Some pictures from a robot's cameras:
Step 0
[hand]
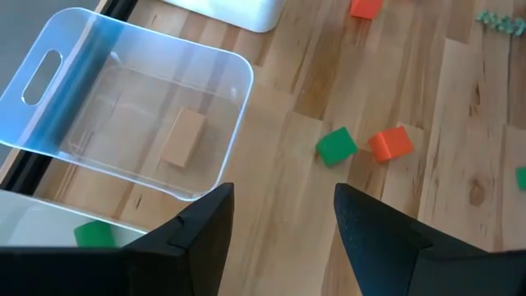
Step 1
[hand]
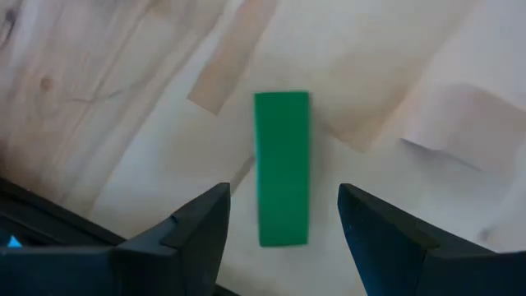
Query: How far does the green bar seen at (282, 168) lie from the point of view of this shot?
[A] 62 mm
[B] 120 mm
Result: B
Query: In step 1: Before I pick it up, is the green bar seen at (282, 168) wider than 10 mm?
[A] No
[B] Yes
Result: B
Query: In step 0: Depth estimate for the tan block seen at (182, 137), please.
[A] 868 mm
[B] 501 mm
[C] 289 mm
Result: C
